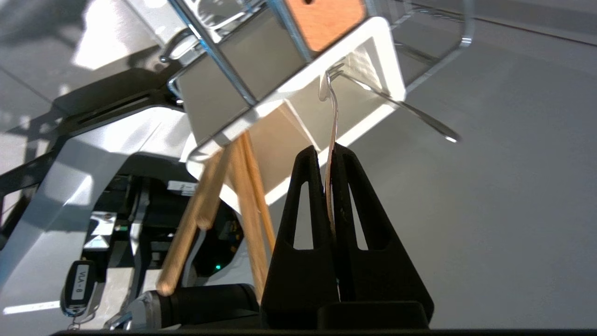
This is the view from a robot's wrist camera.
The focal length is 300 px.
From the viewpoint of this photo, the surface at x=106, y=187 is 20 in away.
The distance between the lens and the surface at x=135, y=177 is 21 in.
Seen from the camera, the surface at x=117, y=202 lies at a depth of 21 in.
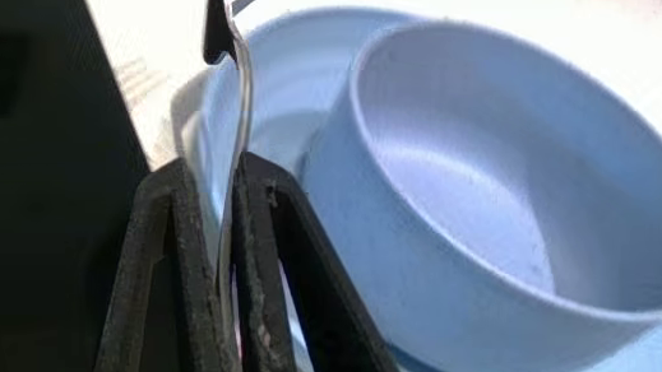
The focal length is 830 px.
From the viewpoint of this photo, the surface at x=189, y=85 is 11 in away.
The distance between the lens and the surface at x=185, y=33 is 11 in.
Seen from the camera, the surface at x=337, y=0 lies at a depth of 14 in.
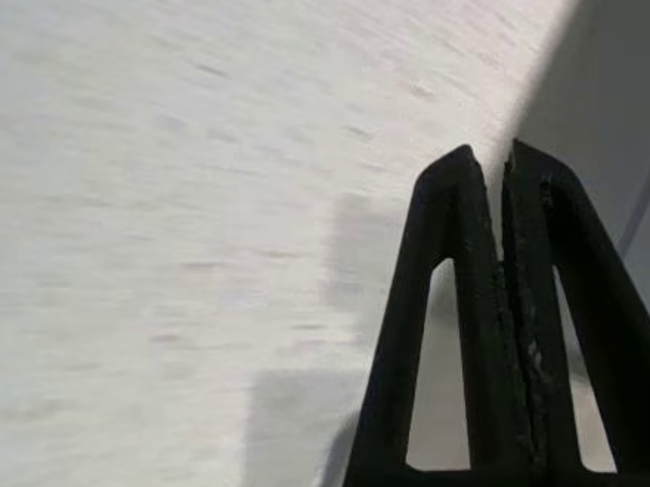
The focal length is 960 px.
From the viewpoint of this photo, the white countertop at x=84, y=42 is 11 in away.
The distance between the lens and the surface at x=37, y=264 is 10 in.
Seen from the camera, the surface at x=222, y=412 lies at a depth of 9 in.
